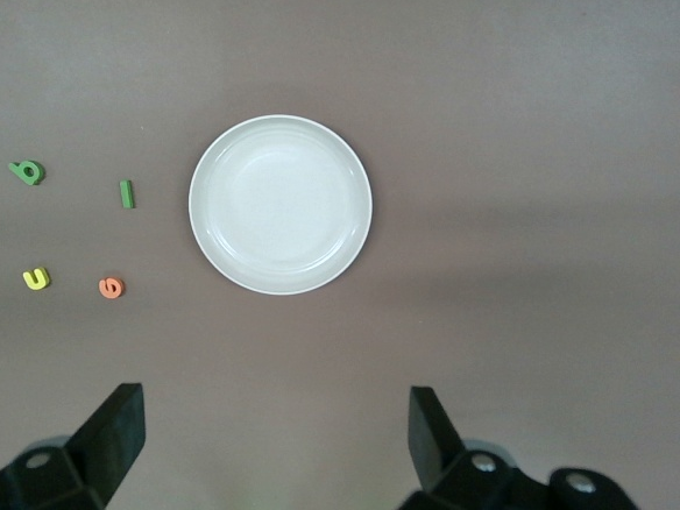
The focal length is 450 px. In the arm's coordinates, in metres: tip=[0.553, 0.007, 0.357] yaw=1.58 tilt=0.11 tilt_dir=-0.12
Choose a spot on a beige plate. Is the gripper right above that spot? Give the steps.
Beige plate: at (281, 204)
Where the gripper would land: (301, 215)
Offset right in the image ≈ -0.023 m
Offset up in the image ≈ 0.013 m
Image right, in the arm's axes = (cos(yaw), sin(yaw)) = (cos(1.58), sin(1.58)) = (-0.009, 1.000)
Image up, in the arm's axes = (-sin(yaw), cos(yaw)) = (-1.000, -0.009)
Move = offset right × image right + offset up × image up = -0.023 × (-0.009, 1.000) + 0.013 × (-1.000, -0.009) = (-0.013, -0.023) m
Goal = tip + move = (0.553, 0.007) + (-0.013, -0.023) = (0.540, -0.016) m
Length of the move = √((-0.013)² + (-0.023)²) = 0.026 m
Lined up (within 0.02 m)? 0.026 ≥ 0.02, so no
